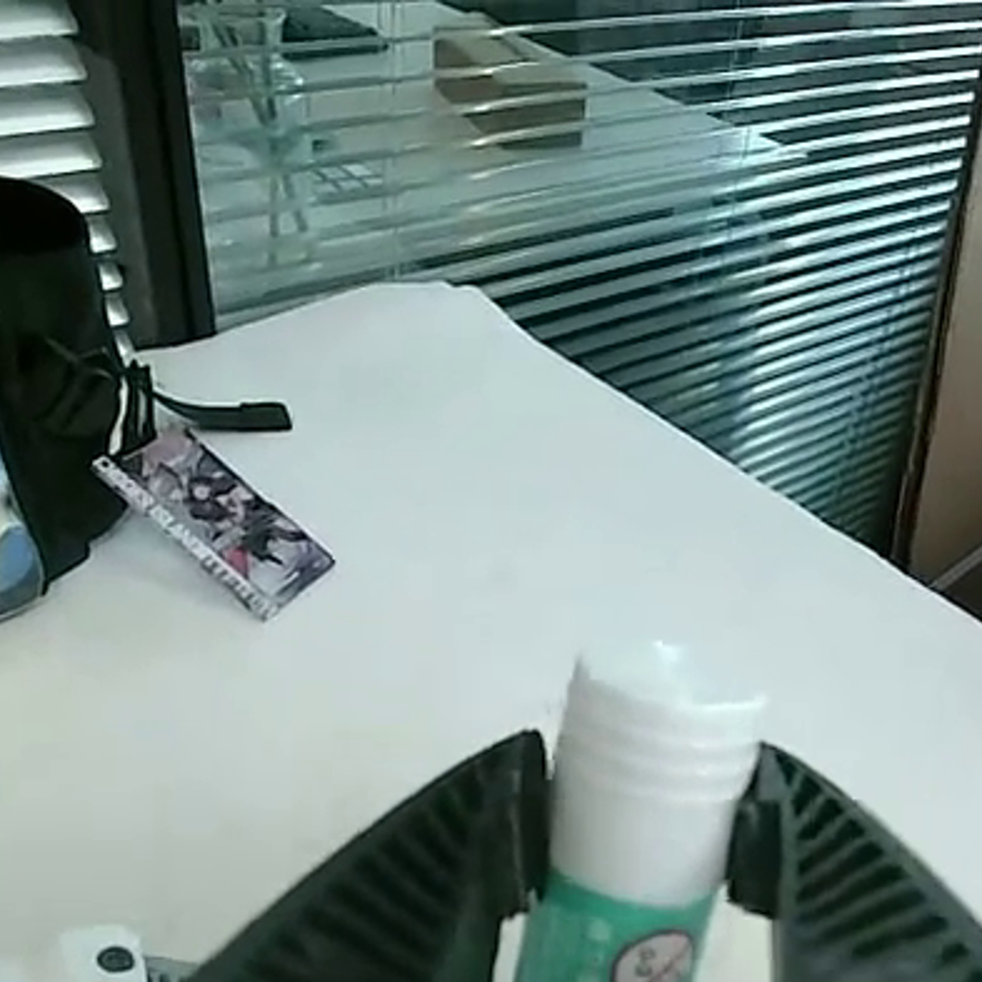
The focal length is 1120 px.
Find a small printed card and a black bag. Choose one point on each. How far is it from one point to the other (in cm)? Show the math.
Small printed card: pixel (216, 520), depth ≈ 44.0 cm
Black bag: pixel (26, 326), depth ≈ 42.8 cm
Difference across the image ≈ 9.9 cm
Depth difference = 44.0 − 42.8 = 1.2 cm
Total distance = √(difference across the image² + depth difference²) = √(9.9² + 1.2²) = 10.0 cm
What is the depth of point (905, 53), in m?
1.011
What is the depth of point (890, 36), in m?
0.987
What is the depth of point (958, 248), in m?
1.077
